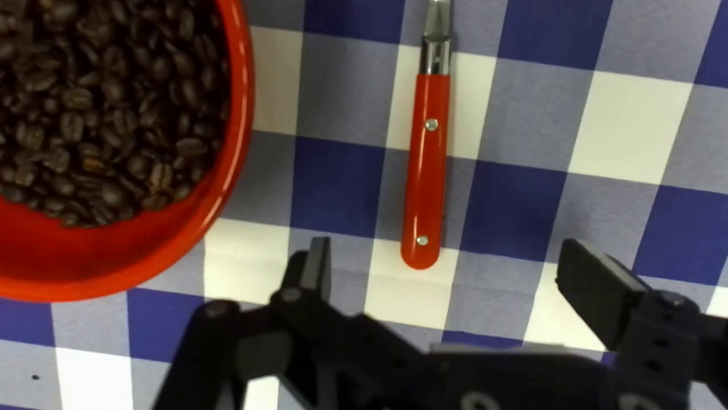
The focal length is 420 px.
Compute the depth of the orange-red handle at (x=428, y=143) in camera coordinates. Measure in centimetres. 17.4 centimetres
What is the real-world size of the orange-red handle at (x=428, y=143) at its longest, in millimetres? 85 millimetres
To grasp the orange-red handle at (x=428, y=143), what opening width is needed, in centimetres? 1.6 centimetres
